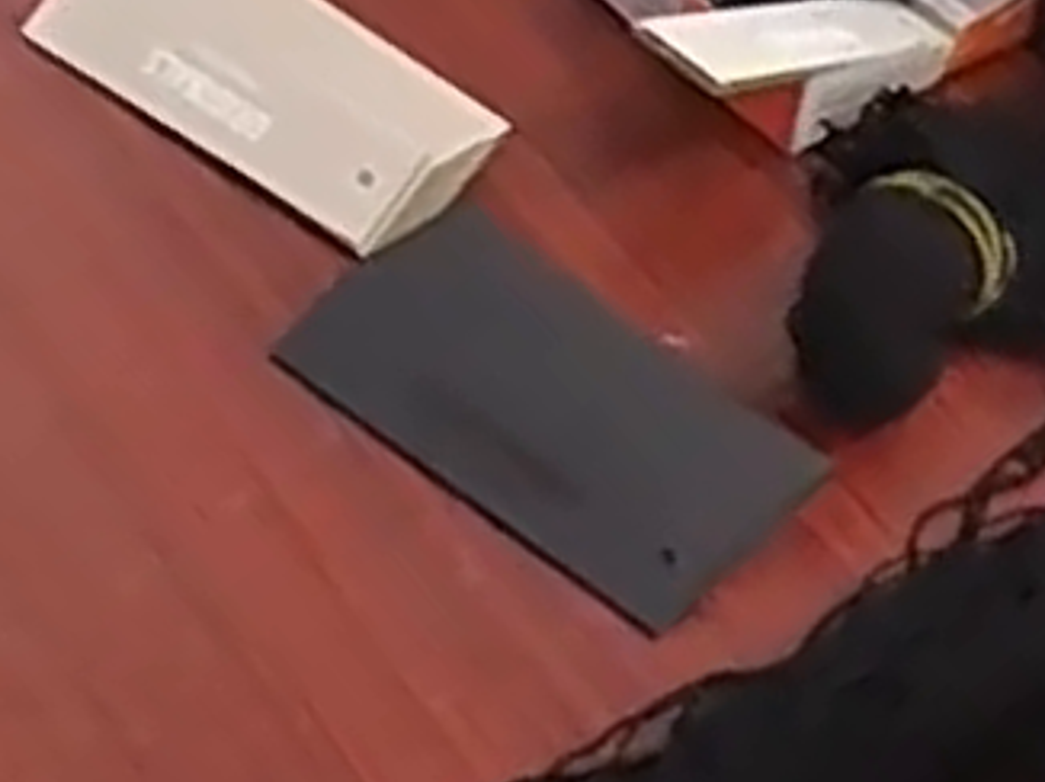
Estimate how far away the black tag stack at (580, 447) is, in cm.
55.8
